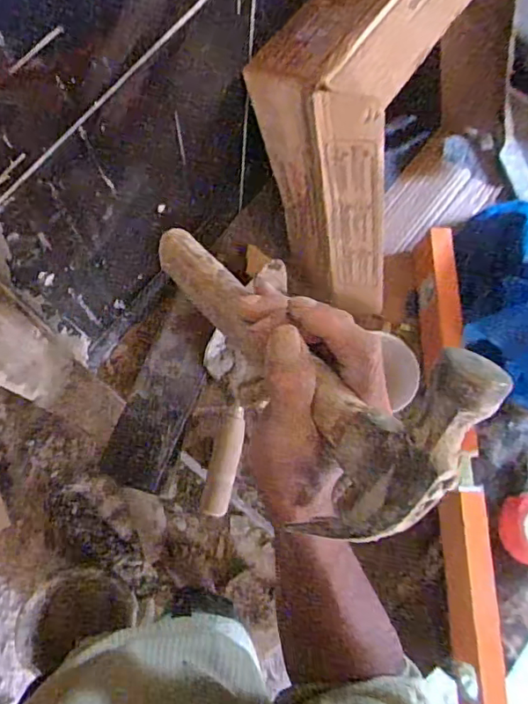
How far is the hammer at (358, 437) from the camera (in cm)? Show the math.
Opposite edges: (158, 246), (509, 395)
True size parallel to the image plane ≈ 21.2 cm
Apparent size = √((509 − 158)² + (395 − 246)²) = 381 px
Focal length ≈ 530 px
Distance = focal length × true size ÷ apparent size = 530 × 21.2 ÷ 381 = 29.5 cm
